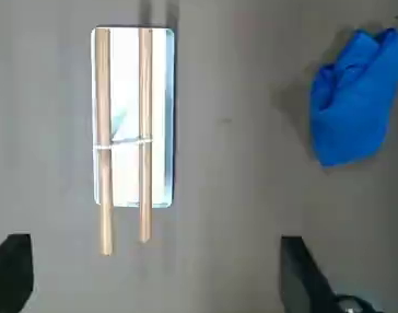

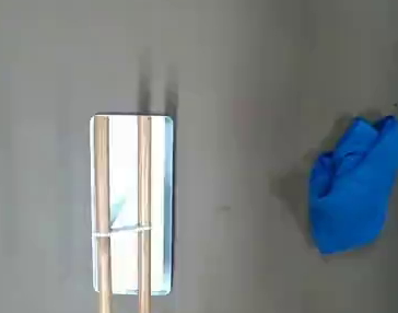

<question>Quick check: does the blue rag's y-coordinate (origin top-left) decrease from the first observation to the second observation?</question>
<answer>no</answer>
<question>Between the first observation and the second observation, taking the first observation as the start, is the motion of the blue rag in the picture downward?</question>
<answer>yes</answer>
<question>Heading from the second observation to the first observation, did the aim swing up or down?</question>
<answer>down</answer>
